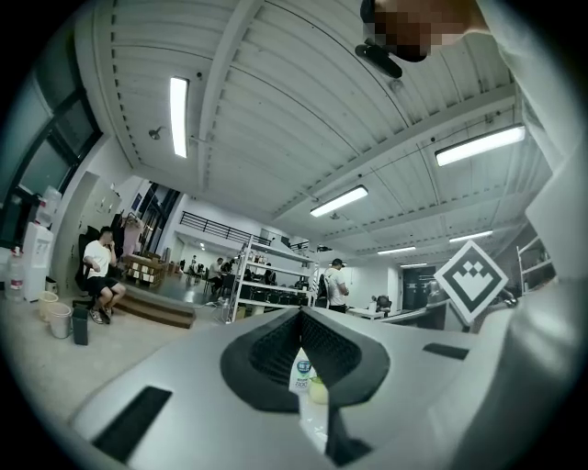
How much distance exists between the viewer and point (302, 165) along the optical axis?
2019mm

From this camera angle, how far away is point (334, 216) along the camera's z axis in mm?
2632

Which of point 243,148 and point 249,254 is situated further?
point 249,254

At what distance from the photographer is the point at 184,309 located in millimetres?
2044

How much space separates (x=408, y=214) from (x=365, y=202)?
1.101 metres

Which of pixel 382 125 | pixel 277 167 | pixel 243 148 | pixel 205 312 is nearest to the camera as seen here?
pixel 382 125

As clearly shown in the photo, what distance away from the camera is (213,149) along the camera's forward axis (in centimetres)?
180.2

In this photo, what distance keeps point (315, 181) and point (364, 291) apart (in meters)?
4.811

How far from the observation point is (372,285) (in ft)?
16.031

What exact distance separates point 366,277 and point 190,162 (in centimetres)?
646.5

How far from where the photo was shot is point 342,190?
2.398m

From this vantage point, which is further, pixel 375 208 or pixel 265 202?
pixel 265 202

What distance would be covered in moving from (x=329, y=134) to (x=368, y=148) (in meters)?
0.550

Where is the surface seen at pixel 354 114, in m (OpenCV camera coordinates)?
(0.616, -1.345, 1.131)

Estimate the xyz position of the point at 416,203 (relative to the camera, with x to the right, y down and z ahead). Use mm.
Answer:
(2383, -702, 2210)

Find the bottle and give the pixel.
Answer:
(301,369)

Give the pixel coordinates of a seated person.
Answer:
(96, 272)

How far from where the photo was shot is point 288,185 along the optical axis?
254.4cm

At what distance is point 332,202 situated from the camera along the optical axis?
86.52 inches
